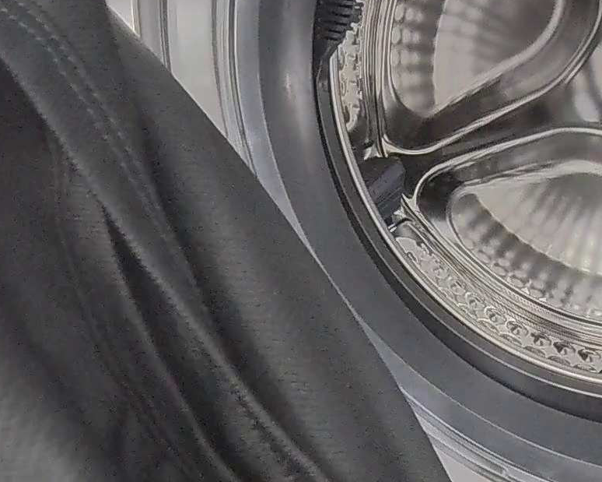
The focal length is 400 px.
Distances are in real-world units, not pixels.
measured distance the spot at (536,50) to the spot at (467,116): 9.8 cm
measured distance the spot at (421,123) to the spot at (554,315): 26.4 cm
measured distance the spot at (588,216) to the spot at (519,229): 7.8 cm
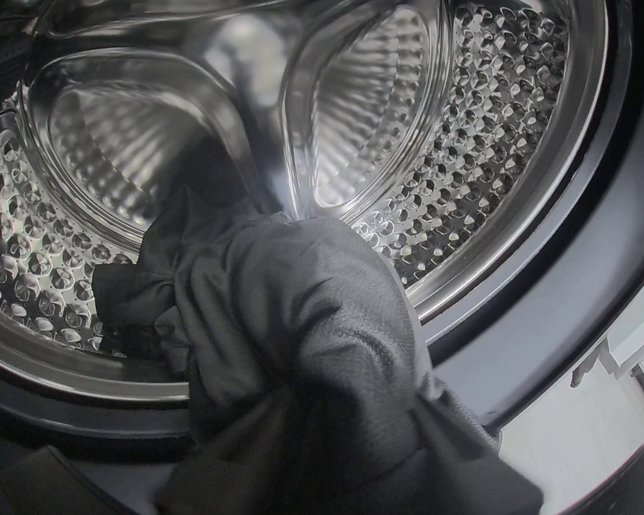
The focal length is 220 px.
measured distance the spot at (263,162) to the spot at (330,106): 9.8 cm
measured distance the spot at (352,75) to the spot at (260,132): 12.0 cm
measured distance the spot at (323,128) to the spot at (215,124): 11.7 cm
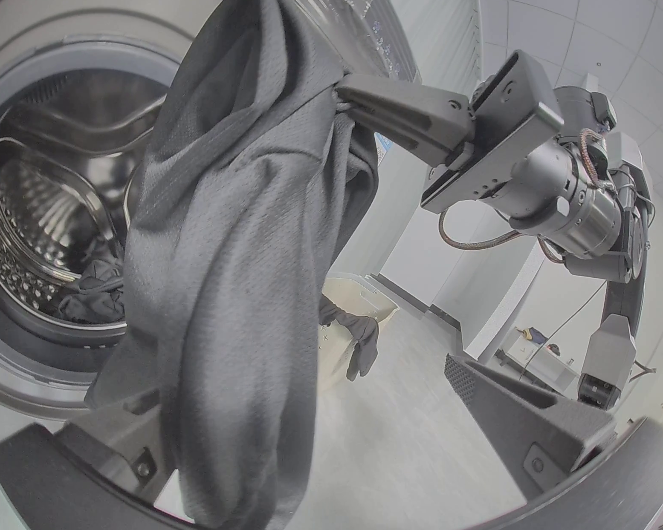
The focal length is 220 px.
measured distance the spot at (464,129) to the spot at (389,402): 99.2 cm
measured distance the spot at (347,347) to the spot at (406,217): 203.6 cm
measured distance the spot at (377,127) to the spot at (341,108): 2.4 cm
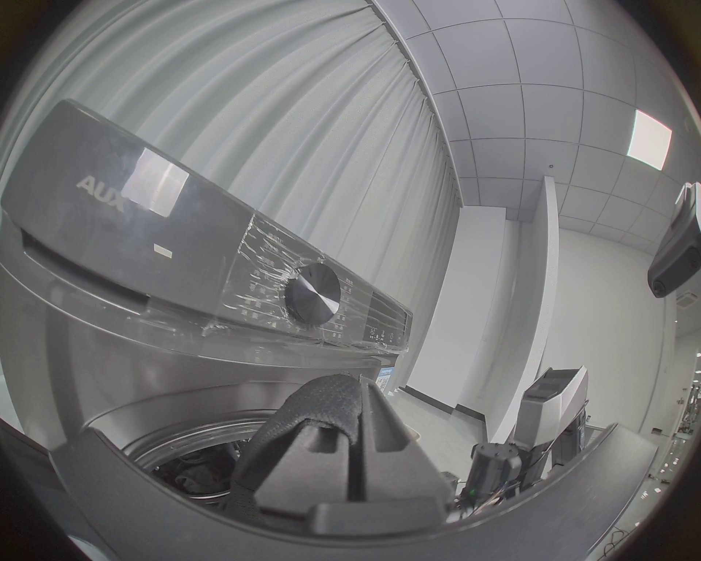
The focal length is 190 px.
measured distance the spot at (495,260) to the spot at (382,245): 204.6 cm
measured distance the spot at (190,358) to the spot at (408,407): 232.0 cm
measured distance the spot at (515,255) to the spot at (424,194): 187.2 cm
